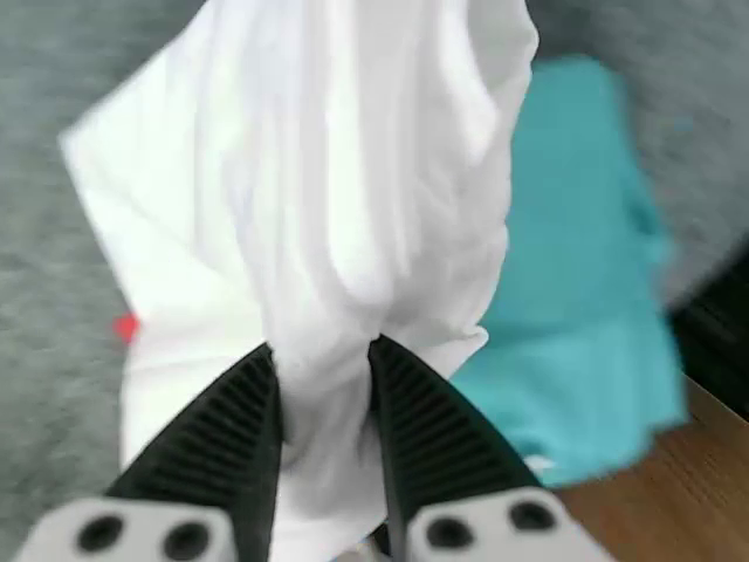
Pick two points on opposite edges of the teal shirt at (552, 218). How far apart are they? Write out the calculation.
Real span: about 13.9 cm
Edge pixels: (538, 65), (577, 482)
Span in the image = sqrt((577 - 538)^2 + (482 - 65)^2) = 419 px
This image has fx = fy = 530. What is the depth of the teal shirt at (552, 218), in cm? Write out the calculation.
Depth = focal length * real span / span in the image = 530 * 13.9 / 419 = 17.6 cm
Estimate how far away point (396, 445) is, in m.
0.095
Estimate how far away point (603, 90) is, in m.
0.177
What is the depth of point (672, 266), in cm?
25.0
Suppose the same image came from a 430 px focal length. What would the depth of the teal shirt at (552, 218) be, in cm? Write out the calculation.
Depth = focal length * real span / span in the image = 430 * 13.9 / 419 = 14.3 cm
